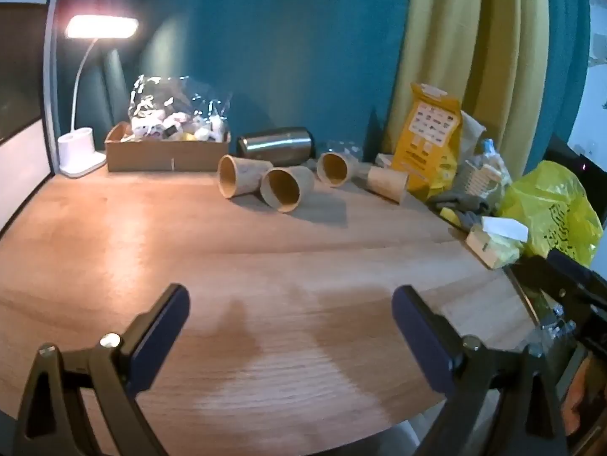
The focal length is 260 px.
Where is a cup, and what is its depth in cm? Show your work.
Location: (284, 186)
Edges: (268, 204), (303, 166)
Apparent size = sqrt((303 - 268)^2 + (204 - 166)^2) = 52 px
Physical size: about 8.7 cm
Depth = focal length * physical size / apparent size = 260 * 8.7 / 52 = 43.5 cm
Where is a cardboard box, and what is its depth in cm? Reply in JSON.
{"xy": [143, 154], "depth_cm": 42.6}
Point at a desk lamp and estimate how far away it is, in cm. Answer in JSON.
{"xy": [78, 158], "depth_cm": 39.1}
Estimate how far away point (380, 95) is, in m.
0.614
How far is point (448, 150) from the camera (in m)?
0.492
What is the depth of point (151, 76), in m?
0.431
